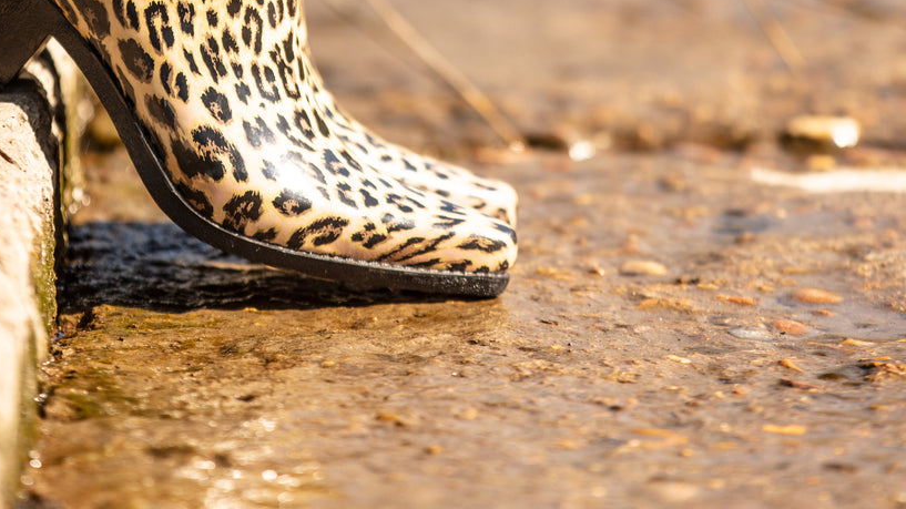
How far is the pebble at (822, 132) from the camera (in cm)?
364.0
